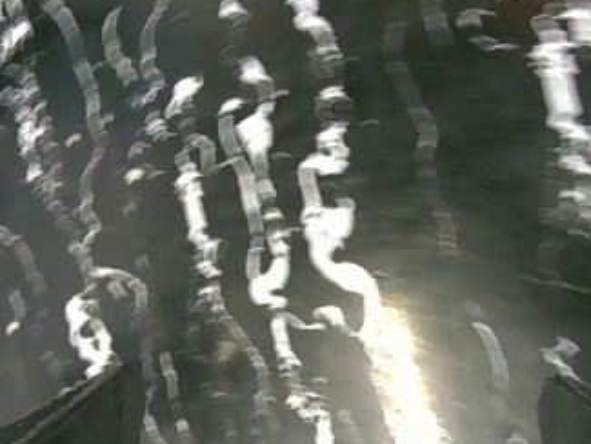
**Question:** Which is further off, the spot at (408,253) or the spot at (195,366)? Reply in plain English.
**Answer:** Given the spot at (408,253) and the spot at (195,366), the farther one from the lens is the spot at (195,366).

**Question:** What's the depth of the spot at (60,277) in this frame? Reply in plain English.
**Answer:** The spot at (60,277) has a depth from the camera of 0.428 m.

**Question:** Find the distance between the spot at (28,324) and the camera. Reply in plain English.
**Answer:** The photo places the spot at (28,324) at a depth of 0.444 m.

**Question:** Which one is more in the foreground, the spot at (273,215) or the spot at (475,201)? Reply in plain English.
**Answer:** In the comparison between the spot at (273,215) and the spot at (475,201), the closer to the camera is the spot at (475,201).

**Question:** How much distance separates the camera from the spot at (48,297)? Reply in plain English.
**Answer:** Along the camera's viewing axis, the spot at (48,297) is 0.434 m out.

